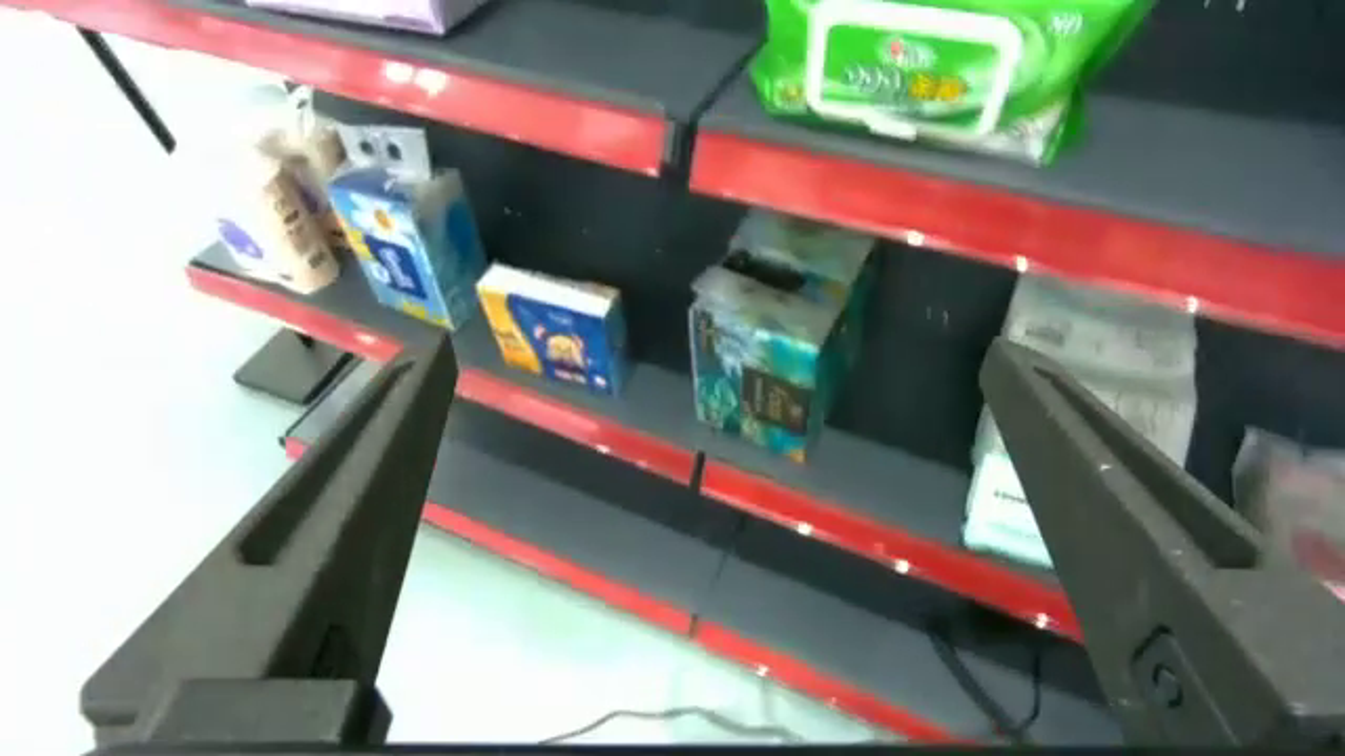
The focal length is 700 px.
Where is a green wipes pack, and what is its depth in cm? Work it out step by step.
Pixel: (955, 76)
Opposite edges: (753, 82), (1087, 82)
Apparent size = 1087 − 753 = 334 px
Actual size ≈ 19.2 cm
Depth = focal length × actual size / apparent size = 700 × 19.2 / 334 = 40.2 cm
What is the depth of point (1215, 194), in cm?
39.6
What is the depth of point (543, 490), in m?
1.113
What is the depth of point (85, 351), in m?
1.455
